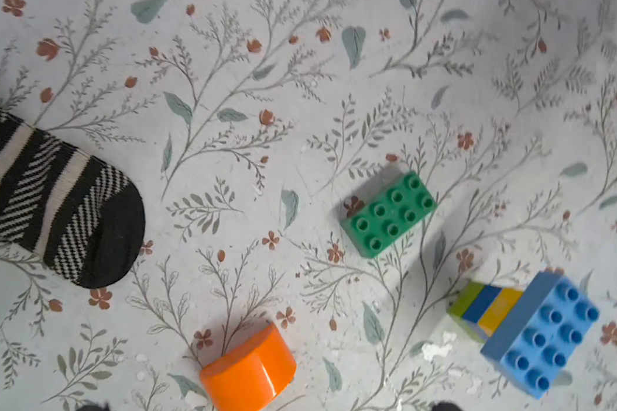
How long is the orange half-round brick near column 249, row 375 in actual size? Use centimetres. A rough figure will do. 6cm.
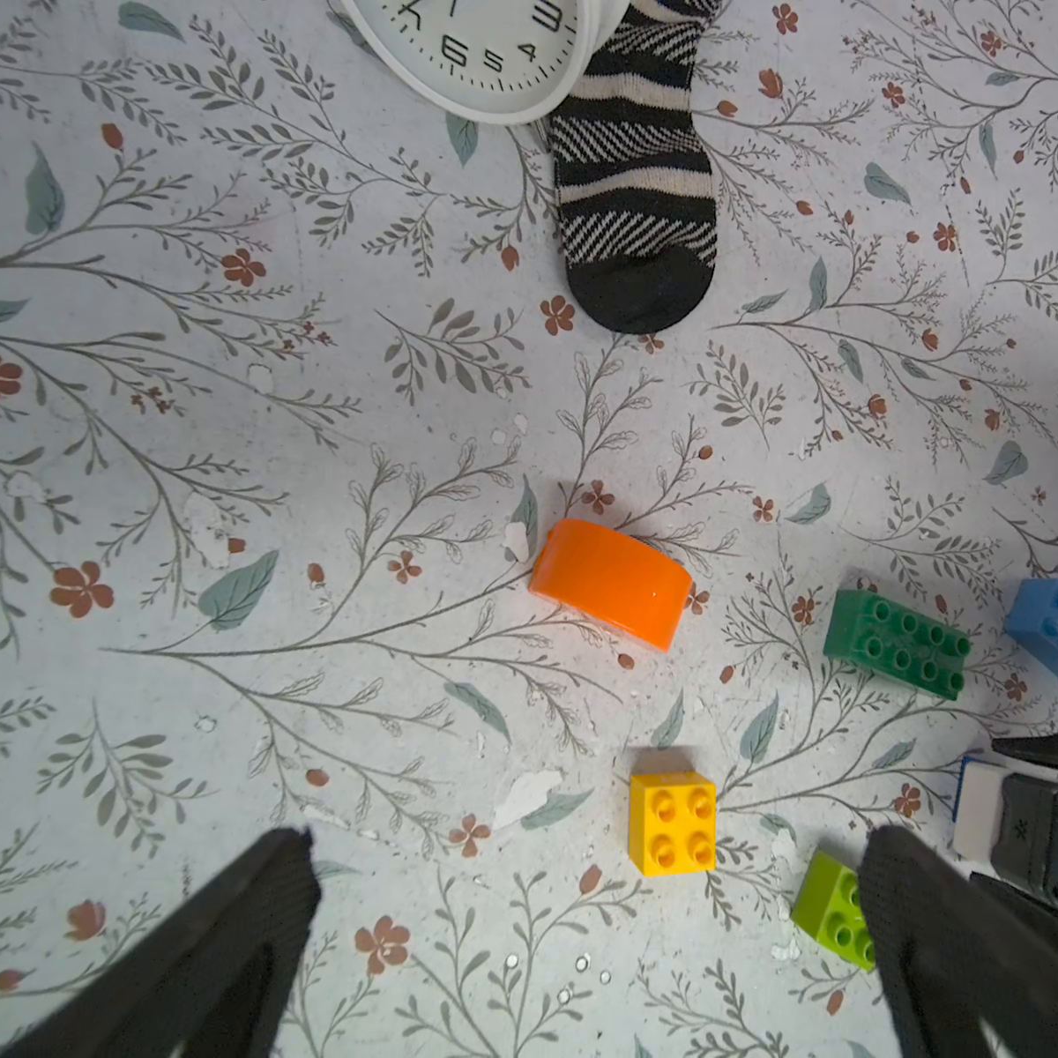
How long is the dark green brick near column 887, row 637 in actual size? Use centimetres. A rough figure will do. 7cm.
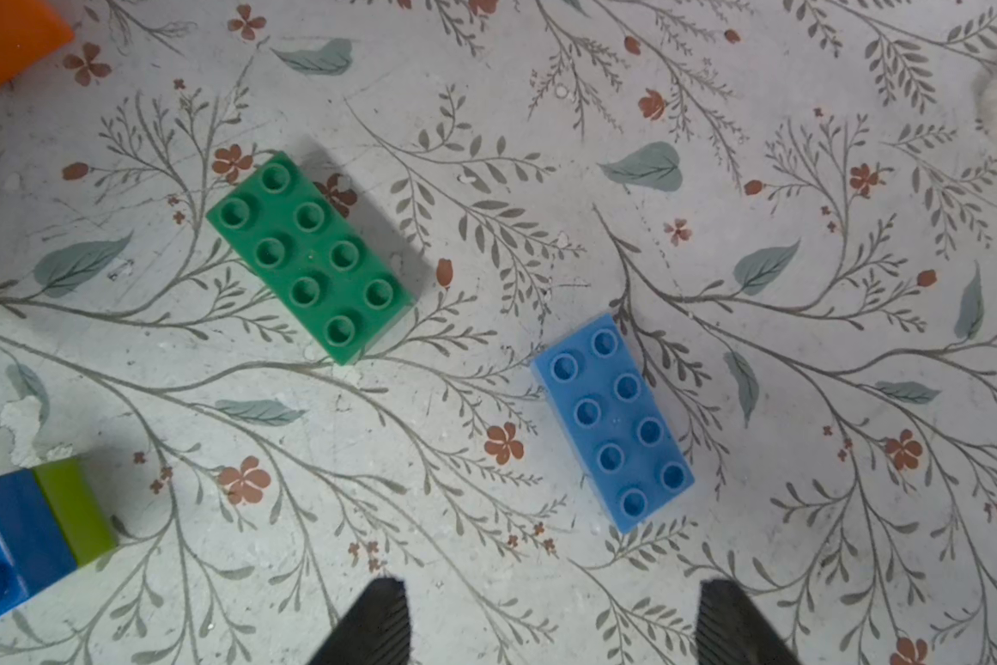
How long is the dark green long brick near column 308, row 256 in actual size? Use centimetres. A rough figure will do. 6cm.
